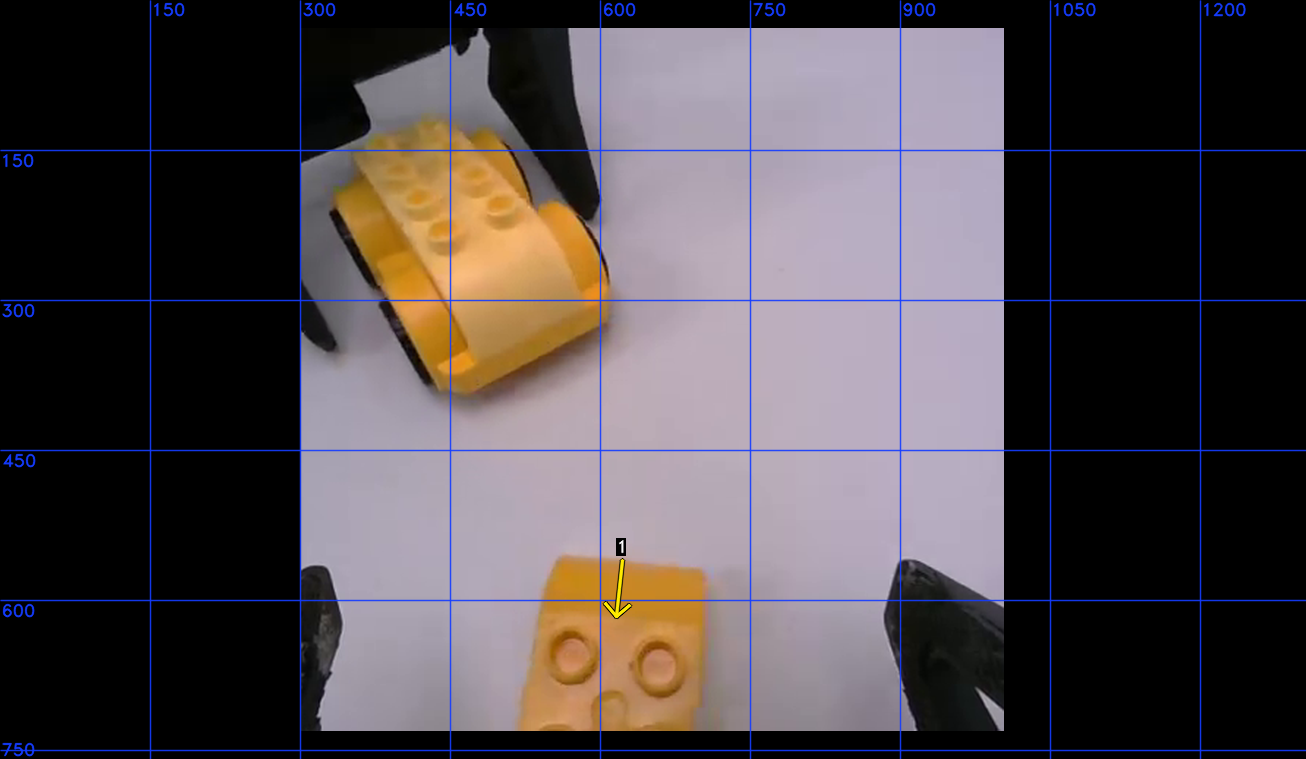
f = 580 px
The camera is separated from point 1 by 109 mm.
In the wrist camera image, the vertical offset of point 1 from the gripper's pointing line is 14 mm down.
